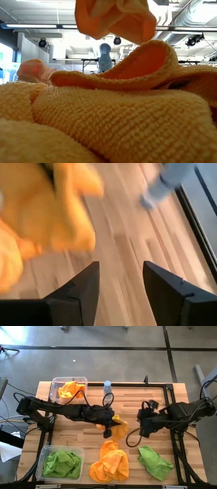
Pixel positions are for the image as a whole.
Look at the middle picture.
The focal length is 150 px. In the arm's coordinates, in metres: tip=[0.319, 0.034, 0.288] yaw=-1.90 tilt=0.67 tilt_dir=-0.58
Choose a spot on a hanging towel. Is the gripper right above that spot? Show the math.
Hanging towel: pixel (45, 208)
Spot straight below the gripper: (90, 281)
Error right in the picture ≈ -0.066 m
Error up in the picture ≈ 0.056 m
Picture right, in the arm's axes = (cos(yaw), sin(yaw)) = (cos(-1.90), sin(-1.90)) = (-0.323, -0.946)
Picture up, in the arm's axes = (-sin(yaw), cos(yaw)) = (0.946, -0.323)
Move = error right · picture right + error up · picture up = -0.066 · (-0.323, -0.946) + 0.056 · (0.946, -0.323) = (0.074, 0.044) m
Target = tip + move = (0.319, 0.034) + (0.074, 0.044) = (0.393, 0.078) m
Length of the move = √(0.074² + 0.044²) = 0.086 m
Lined up (within 0.02 m)? 0.086 ≥ 0.02, so no
